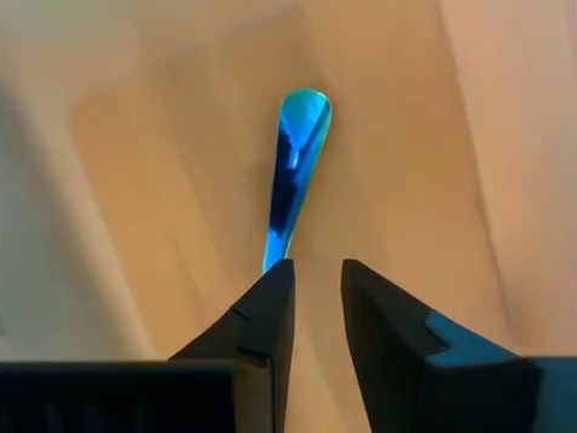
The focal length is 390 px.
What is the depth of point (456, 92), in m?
0.14
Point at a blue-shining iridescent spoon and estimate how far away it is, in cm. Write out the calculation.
Position in the image: (297, 162)
Endpoints: (291, 239), (308, 89)
Span in pixels = sqrt((308 - 291)^2 + (239 - 89)^2) = 151 px
Actual span: about 6.0 cm
Distance from the camera = focal length * actual span / span in pixels = 390 * 6.0 / 151 = 15.5 cm
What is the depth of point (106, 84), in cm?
16.9
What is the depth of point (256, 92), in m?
0.15
